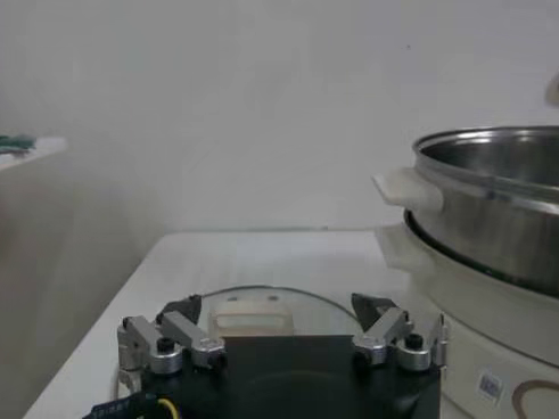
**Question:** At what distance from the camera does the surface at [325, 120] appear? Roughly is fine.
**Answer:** Roughly 26 inches from the viewpoint.

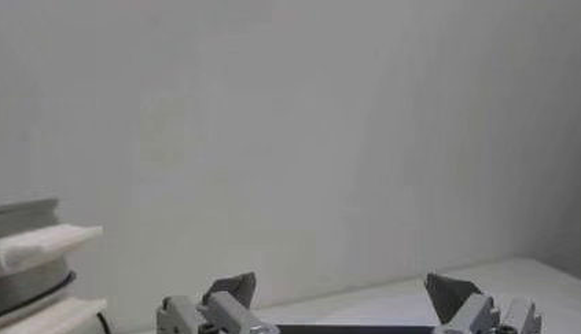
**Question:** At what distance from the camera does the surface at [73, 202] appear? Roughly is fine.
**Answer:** Roughly 28 inches from the viewpoint.

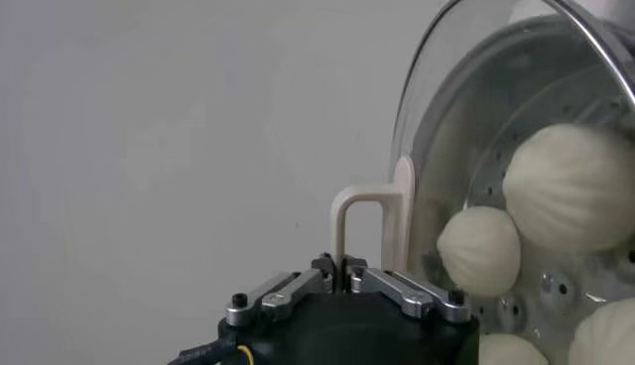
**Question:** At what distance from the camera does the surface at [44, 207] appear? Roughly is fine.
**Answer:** Roughly 21 inches from the viewpoint.

